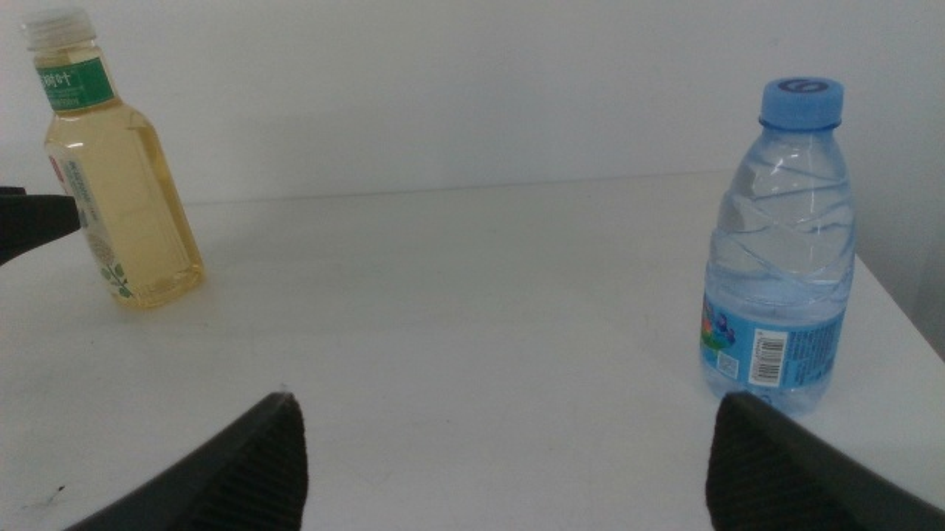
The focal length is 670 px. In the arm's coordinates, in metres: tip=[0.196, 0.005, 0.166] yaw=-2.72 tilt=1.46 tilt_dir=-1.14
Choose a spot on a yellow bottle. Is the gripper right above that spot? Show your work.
Yellow bottle: at (126, 192)
Where the gripper would land: below the picture
Error right in the picture ≈ -0.249 m
Error up in the picture ≈ 0.336 m
Picture right, in the arm's axes = (cos(yaw), sin(yaw)) = (cos(-2.72), sin(-2.72)) = (-0.912, -0.409)
Picture up, in the arm's axes = (-sin(yaw), cos(yaw)) = (0.409, -0.912)
Move = error right · picture right + error up · picture up = -0.249 · (-0.912, -0.409) + 0.336 · (0.409, -0.912) = (0.365, -0.205) m
Target = tip + move = (0.196, 0.005) + (0.365, -0.205) = (0.561, -0.200) m
Length of the move = √(0.365² + (-0.205)²) = 0.419 m
Lined up (within 0.02 m)? 0.419 ≥ 0.02, so no
